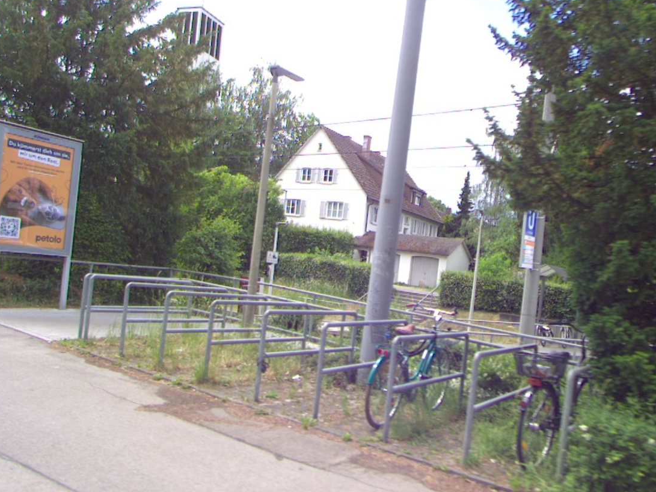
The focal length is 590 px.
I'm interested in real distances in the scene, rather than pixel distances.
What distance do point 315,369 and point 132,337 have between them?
8.54 feet

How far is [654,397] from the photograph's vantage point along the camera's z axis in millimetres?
4215

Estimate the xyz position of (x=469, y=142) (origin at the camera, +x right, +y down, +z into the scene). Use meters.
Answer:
(1.23, -0.85, 5.10)

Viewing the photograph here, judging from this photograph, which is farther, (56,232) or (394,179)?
(56,232)

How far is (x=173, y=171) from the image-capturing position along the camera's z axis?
1219cm

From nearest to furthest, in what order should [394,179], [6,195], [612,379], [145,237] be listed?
[612,379]
[394,179]
[6,195]
[145,237]

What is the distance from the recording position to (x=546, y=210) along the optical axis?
16.1ft

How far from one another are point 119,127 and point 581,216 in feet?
30.4

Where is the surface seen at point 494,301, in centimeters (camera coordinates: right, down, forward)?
(735, 234, 2567)

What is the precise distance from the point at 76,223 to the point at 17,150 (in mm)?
1822

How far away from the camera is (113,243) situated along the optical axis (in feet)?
39.5

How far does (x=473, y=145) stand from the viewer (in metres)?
5.10

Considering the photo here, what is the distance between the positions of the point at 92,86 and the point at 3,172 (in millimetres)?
2141

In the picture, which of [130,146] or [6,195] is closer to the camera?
[6,195]

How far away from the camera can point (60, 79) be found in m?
10.8

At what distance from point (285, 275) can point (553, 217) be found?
1133 inches

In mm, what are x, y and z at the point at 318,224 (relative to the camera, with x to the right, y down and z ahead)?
(-764, -1750, 50364)

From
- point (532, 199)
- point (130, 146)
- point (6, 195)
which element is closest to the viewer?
point (532, 199)

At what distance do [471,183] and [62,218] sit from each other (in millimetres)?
58682

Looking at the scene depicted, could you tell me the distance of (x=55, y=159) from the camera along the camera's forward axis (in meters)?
10.4

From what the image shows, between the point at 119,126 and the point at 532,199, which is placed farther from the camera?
the point at 119,126

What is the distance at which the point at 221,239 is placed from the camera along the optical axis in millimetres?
14300

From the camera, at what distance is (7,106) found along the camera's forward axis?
11.3 meters
